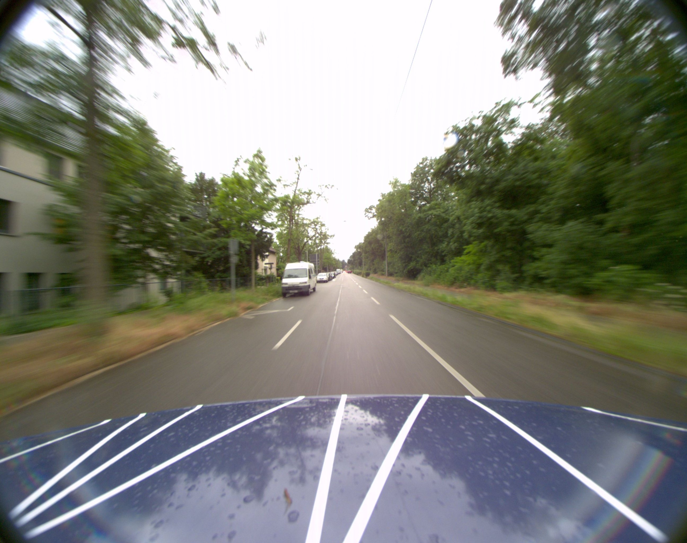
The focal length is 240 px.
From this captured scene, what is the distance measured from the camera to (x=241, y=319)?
968 cm

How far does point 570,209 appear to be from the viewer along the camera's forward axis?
15162 mm

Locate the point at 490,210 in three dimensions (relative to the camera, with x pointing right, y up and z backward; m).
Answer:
(10.42, 4.59, -17.28)

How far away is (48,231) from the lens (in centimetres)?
1081

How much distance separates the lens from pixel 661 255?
1038 cm

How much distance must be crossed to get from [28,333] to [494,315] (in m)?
14.3

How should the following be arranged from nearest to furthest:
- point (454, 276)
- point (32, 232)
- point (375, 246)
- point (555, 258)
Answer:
point (32, 232) → point (555, 258) → point (454, 276) → point (375, 246)

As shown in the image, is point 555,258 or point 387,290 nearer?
point 555,258

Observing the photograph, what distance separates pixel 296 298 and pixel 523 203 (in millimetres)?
20310

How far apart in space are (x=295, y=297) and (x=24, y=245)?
12.3 meters

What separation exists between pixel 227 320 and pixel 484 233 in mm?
17811

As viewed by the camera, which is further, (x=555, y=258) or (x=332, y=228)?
(x=332, y=228)

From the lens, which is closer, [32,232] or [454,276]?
[32,232]

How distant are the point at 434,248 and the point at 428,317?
30.9 meters

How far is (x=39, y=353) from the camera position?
4143 millimetres

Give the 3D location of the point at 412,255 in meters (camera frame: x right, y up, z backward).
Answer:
(10.63, 2.86, -37.80)

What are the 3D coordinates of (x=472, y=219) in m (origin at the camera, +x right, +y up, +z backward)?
(9.55, 4.06, -17.97)

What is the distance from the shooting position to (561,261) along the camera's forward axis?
11.7m

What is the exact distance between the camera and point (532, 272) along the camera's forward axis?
15597mm

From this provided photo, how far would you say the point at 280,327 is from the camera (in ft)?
25.2

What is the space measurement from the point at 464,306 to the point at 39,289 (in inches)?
739

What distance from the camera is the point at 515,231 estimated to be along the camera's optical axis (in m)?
17.3

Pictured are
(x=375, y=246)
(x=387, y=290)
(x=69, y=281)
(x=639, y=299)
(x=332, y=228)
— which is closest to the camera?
(x=639, y=299)
